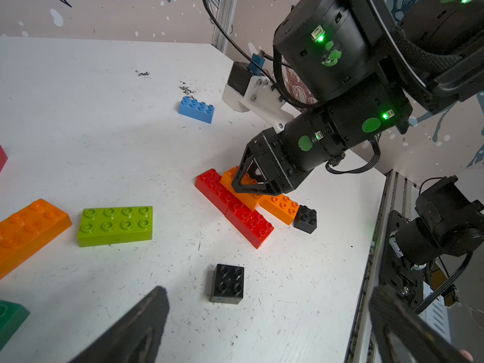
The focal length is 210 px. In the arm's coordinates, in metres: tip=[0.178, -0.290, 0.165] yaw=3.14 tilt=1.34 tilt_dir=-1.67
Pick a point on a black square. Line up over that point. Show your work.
Black square: pixel (306, 218)
Spot straight below the gripper: (204, 362)
Offset right in the image ≈ 0.117 m
Offset up in the image ≈ 0.167 m
Image right, in the arm's axes = (cos(yaw), sin(yaw)) = (cos(3.14), sin(3.14)) = (-1.000, 0.002)
Image up, in the arm's axes = (-sin(yaw), cos(yaw)) = (-0.002, -1.000)
Move = offset right × image right + offset up × image up = 0.117 × (-1.000, 0.002) + 0.167 × (-0.002, -1.000) = (-0.117, -0.167) m
Goal = tip + move = (0.178, -0.290) + (-0.117, -0.167) = (0.061, -0.457) m
Length of the move = √((-0.117)² + (-0.167)²) = 0.204 m
Already lined up (within 0.02 m)? 0.204 ≥ 0.02, so no
